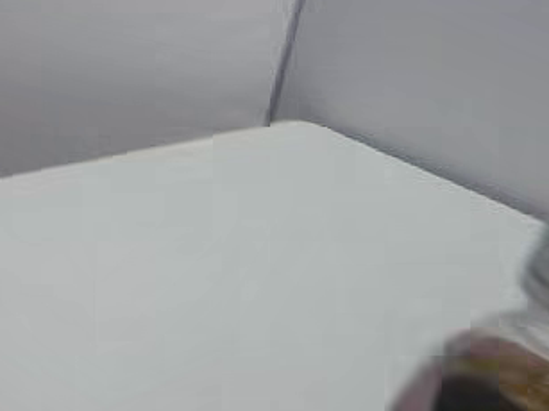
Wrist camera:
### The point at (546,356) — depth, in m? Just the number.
0.185

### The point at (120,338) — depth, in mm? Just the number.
457

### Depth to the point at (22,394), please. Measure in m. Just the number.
0.394

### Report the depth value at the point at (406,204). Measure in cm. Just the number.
74.2

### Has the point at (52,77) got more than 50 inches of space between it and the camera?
no

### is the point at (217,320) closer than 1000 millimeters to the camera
yes

